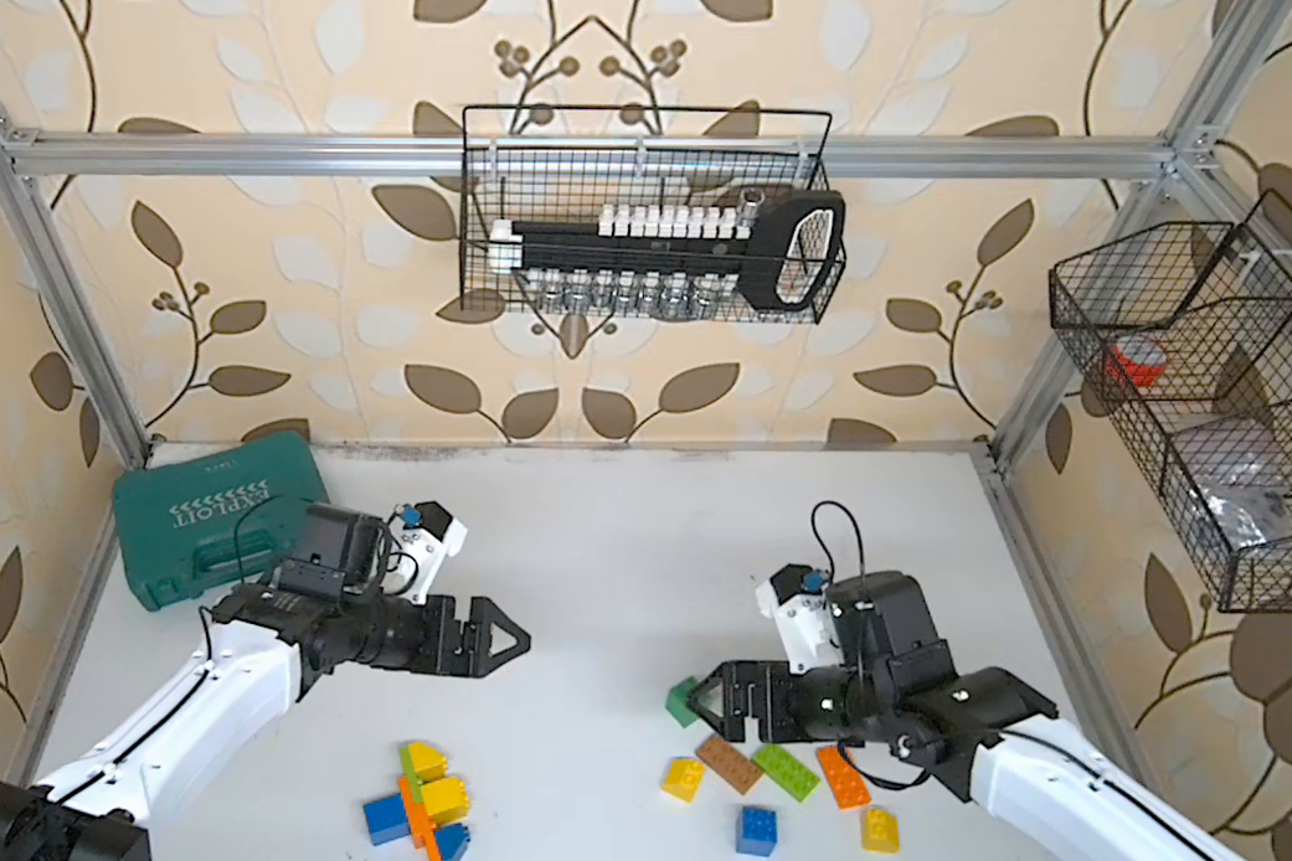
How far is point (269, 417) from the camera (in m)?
1.228
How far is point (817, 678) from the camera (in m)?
0.727
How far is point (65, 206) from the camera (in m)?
0.999
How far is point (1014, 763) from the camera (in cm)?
54.8
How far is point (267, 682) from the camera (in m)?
0.579
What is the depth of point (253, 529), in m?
1.081
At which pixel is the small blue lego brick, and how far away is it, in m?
(387, 819), 0.882 m
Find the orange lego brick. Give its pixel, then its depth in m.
(425, 829), 0.874 m
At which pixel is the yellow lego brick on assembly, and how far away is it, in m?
(447, 799), 0.896 m
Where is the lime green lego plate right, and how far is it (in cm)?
(782, 767), 93.4 cm
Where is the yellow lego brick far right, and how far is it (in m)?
(880, 829), 0.874 m
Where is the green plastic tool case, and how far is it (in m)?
(192, 529), 1.089 m
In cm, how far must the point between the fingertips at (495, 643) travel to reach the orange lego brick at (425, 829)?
19.8
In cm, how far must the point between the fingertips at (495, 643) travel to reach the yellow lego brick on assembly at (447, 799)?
17.7
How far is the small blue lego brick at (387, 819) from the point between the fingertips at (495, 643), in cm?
20.9
